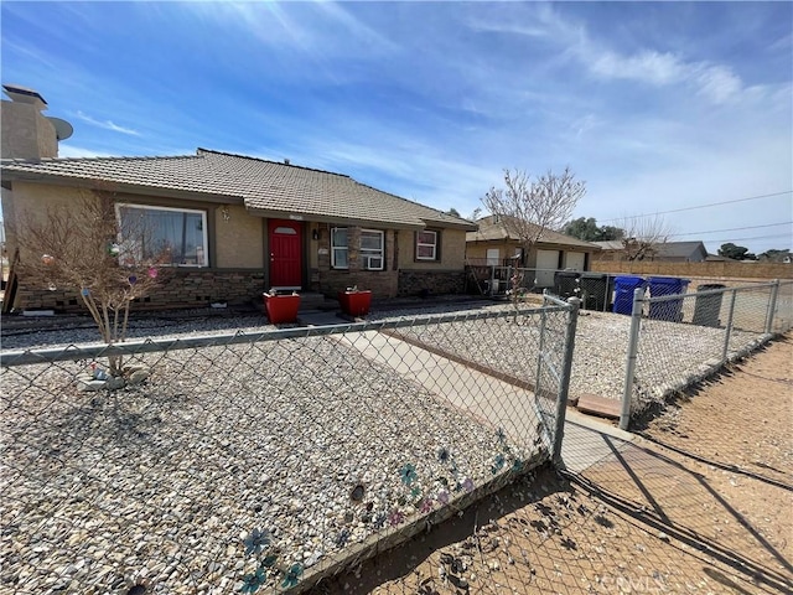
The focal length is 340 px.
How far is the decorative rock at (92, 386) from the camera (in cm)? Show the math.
Opposite edges: (76, 386), (107, 385)
Actual size ≈ 33.7 cm
Size in the image = √((107 − 76)² + (386 − 385)²) = 31 px
Distance = focal length × actual size ÷ size in the image = 340 × 33.7 ÷ 31 = 369.6 cm
